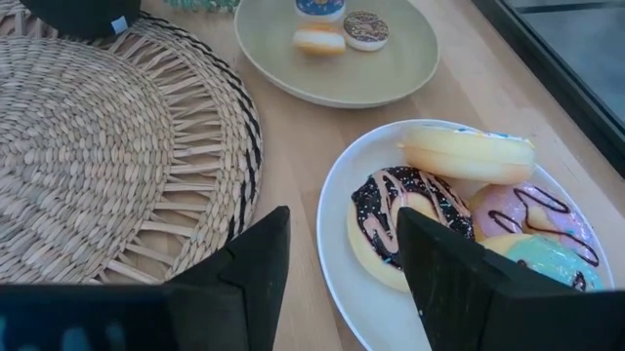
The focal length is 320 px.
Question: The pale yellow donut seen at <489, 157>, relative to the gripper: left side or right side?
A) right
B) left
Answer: A) right

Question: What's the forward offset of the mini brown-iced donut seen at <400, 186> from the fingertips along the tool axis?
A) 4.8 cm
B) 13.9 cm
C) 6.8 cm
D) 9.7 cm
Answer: D) 9.7 cm

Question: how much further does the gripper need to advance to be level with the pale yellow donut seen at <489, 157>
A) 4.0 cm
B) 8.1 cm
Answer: B) 8.1 cm

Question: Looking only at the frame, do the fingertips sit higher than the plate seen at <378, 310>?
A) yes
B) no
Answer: A) yes

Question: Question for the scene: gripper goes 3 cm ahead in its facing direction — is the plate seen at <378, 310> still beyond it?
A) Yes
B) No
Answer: A) Yes

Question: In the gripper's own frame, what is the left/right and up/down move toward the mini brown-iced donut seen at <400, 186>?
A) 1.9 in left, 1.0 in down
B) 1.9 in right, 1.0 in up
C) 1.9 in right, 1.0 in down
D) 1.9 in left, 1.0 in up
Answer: C) 1.9 in right, 1.0 in down

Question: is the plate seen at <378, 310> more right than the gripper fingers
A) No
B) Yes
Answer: B) Yes

